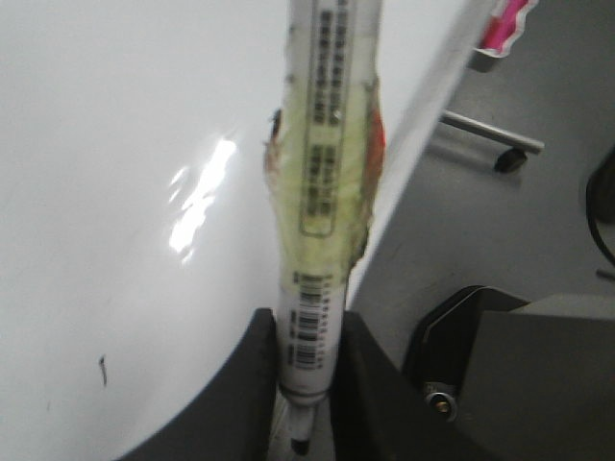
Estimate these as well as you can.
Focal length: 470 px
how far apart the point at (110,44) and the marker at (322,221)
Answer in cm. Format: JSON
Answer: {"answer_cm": 12.9}
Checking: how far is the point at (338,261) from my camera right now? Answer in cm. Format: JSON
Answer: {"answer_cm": 8.8}
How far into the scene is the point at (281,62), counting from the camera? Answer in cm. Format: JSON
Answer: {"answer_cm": 21.1}
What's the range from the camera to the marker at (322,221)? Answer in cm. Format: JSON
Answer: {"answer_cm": 8.4}
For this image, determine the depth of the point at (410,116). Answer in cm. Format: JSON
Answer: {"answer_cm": 24.5}
